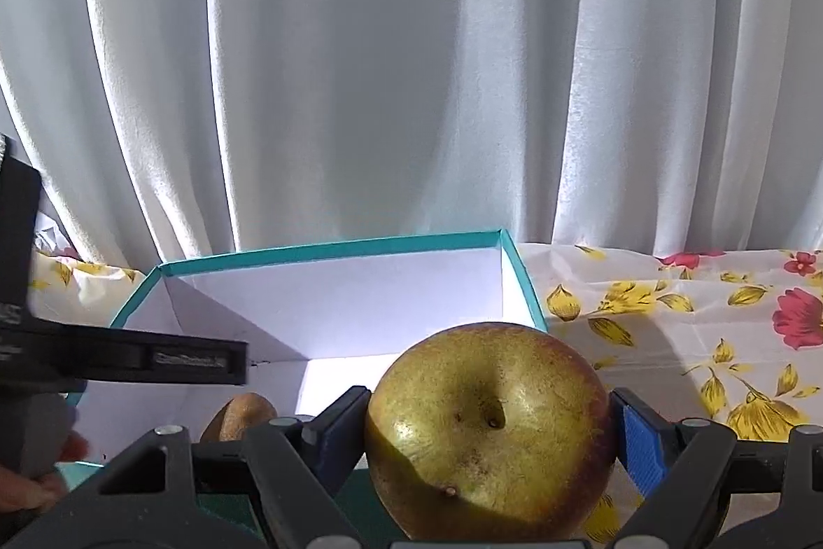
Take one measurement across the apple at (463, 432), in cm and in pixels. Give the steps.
Actual span ≈ 5.7 cm
Edge pixels: (364, 432), (613, 432)
Apparent span = 613 - 364 = 249 px
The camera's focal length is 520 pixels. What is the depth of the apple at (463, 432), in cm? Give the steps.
Distance = focal length · actual span / apparent span = 520 · 5.7 / 249 = 11.9 cm
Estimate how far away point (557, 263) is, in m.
0.512
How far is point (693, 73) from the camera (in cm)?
44.8
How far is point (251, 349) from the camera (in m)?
0.413
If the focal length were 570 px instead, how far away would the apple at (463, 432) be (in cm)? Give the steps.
Distance = focal length · actual span / apparent span = 570 · 5.7 / 249 = 13.0 cm
